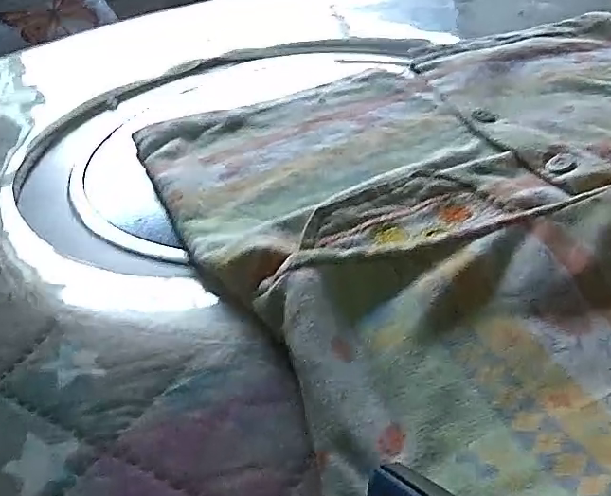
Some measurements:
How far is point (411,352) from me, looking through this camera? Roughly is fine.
roughly 0.19 m

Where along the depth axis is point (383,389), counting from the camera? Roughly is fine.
roughly 0.19 m

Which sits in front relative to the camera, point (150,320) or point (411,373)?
point (411,373)

